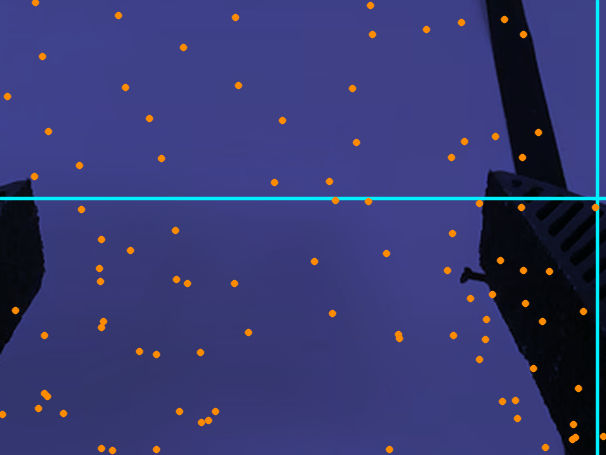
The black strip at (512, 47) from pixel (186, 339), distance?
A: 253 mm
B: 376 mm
A: 253 mm
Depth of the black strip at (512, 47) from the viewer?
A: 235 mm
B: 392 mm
B: 392 mm
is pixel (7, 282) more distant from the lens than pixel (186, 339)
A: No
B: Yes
A: No
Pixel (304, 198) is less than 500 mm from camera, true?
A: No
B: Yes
B: Yes
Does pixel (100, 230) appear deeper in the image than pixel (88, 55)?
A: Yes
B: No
B: No
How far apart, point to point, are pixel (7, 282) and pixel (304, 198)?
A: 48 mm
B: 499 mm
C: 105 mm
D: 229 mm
D: 229 mm
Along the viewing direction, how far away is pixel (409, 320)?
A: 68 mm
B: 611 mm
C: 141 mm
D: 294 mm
D: 294 mm
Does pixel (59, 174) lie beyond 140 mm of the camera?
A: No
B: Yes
B: Yes
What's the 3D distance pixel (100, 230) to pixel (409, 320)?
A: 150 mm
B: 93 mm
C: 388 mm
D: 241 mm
A: 150 mm
